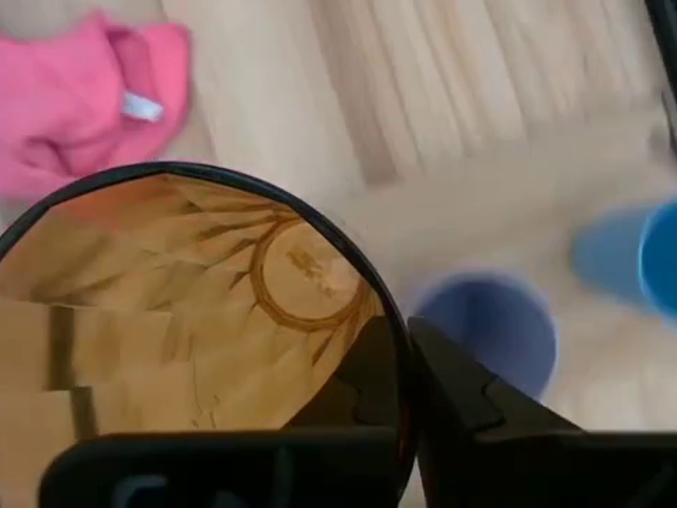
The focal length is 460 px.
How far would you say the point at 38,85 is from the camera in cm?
36.2

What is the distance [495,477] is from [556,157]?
336mm

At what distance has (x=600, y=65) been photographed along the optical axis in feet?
1.240

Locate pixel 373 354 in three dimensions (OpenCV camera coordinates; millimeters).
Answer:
(6, 18, 83)

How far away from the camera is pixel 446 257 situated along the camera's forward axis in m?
0.339

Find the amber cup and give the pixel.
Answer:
[178, 339]

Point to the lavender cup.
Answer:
[490,328]

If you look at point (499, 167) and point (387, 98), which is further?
point (387, 98)

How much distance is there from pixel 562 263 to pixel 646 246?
61 mm

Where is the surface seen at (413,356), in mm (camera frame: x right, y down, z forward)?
(15, 20, 87)

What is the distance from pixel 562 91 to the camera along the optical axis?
0.379m

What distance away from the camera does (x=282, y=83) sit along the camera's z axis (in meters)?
0.383

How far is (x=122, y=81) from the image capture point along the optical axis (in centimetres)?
36.5

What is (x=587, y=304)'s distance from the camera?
336 millimetres

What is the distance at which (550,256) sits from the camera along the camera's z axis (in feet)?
1.105

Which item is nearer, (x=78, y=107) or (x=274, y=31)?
(x=78, y=107)

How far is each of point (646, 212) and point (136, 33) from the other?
15.22 inches

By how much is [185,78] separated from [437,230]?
0.238 m

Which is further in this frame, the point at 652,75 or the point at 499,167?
the point at 652,75
